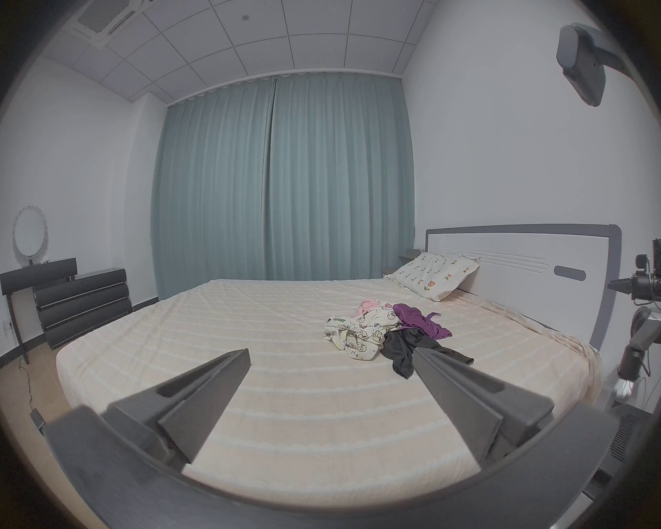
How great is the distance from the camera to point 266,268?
1.86 metres

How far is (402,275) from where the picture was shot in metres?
1.40

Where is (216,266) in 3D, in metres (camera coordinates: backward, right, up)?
(-1.868, -1.313, -0.018)

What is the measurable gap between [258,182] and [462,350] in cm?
211.6

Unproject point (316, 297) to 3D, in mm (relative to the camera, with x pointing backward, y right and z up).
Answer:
(-1113, -84, -205)

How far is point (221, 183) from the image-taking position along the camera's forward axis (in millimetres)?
1736

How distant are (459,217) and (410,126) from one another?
1.37 m

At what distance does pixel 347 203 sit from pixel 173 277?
2375 mm

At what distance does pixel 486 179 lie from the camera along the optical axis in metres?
0.80

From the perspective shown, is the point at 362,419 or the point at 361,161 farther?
the point at 361,161

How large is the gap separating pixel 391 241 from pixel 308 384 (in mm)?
1771

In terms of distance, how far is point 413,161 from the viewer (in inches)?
67.47

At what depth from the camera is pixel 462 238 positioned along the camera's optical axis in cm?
106.0

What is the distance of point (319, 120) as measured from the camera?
65.72 inches

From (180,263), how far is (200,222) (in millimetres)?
605

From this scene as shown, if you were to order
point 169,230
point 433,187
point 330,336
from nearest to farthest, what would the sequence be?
point 330,336
point 433,187
point 169,230

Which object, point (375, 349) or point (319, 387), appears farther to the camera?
point (375, 349)

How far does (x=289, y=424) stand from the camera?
284 millimetres

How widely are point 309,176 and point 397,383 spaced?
1.88m

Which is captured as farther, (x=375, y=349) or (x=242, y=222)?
(x=242, y=222)

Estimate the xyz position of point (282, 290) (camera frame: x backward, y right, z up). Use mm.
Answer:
(-1267, -341, -189)

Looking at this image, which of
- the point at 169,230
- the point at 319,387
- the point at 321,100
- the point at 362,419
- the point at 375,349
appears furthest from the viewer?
the point at 169,230

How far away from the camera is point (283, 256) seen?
73.15 inches
